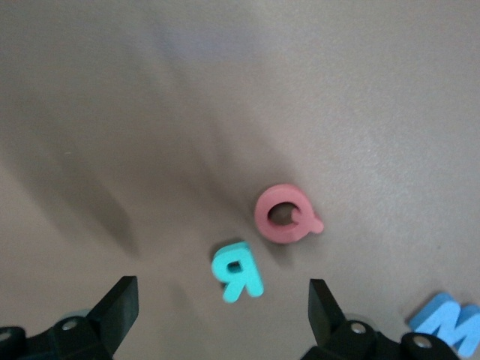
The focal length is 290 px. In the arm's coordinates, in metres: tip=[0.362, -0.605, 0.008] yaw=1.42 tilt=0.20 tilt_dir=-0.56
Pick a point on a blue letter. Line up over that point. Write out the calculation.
Blue letter: pixel (234, 266)
Going straight down, the gripper lands at: (226, 280)
Offset right in the image ≈ 0.004 m
Offset up in the image ≈ 0.008 m
Image right, in the arm's axes = (cos(yaw), sin(yaw)) = (cos(1.42), sin(1.42)) = (0.150, 0.989)
Image up, in the arm's axes = (-sin(yaw), cos(yaw)) = (-0.989, 0.150)
Move = offset right · image right + offset up · image up = 0.004 · (0.150, 0.989) + 0.008 · (-0.989, 0.150) = (-0.007, 0.005) m
New position = tip + move = (0.362, -0.605) + (-0.007, 0.005) = (0.355, -0.600) m
Length of the move = √((-0.007)² + 0.005²) = 0.009 m
Lined up before the move (within 0.02 m)? 0.009 < 0.02, so yes
